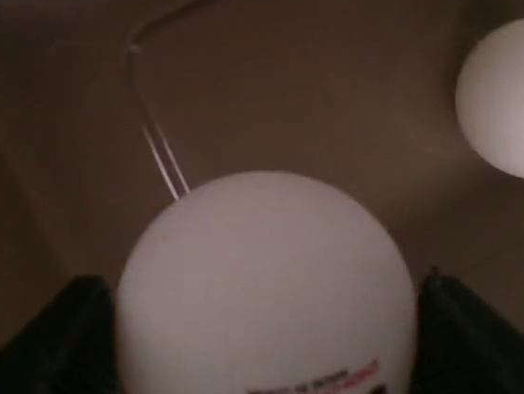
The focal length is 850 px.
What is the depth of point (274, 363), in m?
0.096
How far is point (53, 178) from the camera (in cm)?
20.3
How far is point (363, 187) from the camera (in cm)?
22.1
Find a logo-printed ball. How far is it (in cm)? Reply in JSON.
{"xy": [262, 312], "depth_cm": 9.7}
